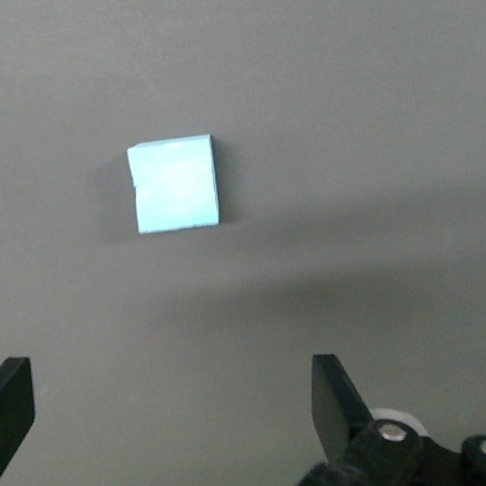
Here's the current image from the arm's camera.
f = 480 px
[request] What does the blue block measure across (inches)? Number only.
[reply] 2.2
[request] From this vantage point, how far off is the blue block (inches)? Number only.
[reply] 13.3
